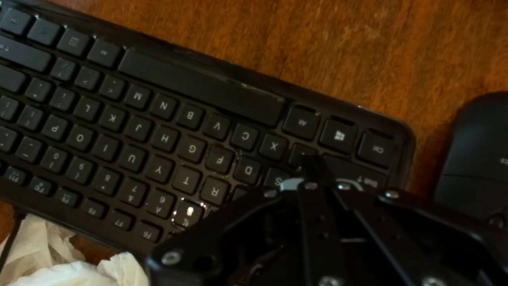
Prompt: From the camera's view, to catch the black mouse near [471, 188] before it topples sideways into the long space bar near [230, 97], put the support on its left or right side?
Response: left

Prompt: For the long space bar near [230, 97] to have a larger x coordinate than the black mouse near [471, 188], which way must the x-axis increase across the image: left or right?
Response: left

Prompt: If the photo is rotated 90 degrees clockwise, which ends up farther left: the long space bar near [230, 97] or the black mouse near [471, 188]?
Response: the black mouse

